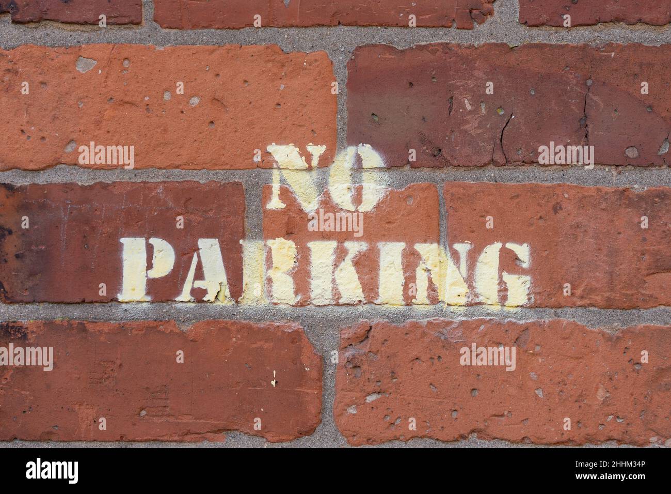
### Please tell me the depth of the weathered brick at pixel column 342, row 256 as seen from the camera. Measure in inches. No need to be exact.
14 inches

